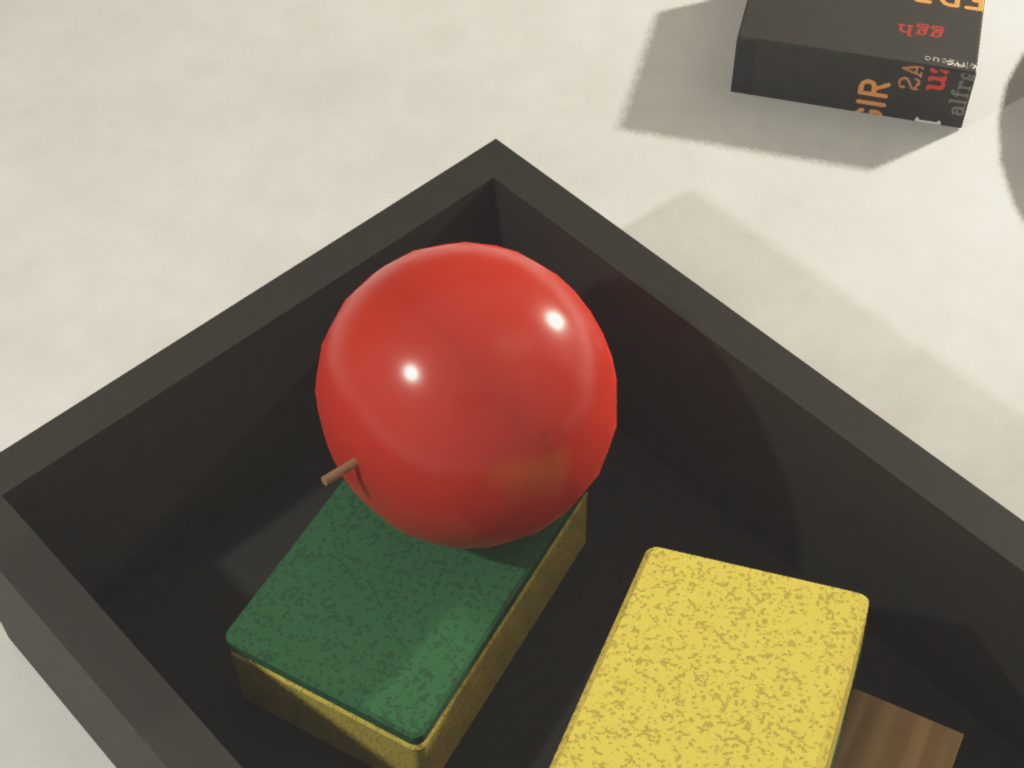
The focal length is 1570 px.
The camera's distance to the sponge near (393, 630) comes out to 42.6 cm.
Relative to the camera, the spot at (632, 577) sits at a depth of 47.7 cm.
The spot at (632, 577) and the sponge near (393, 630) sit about 8.6 cm from each other.
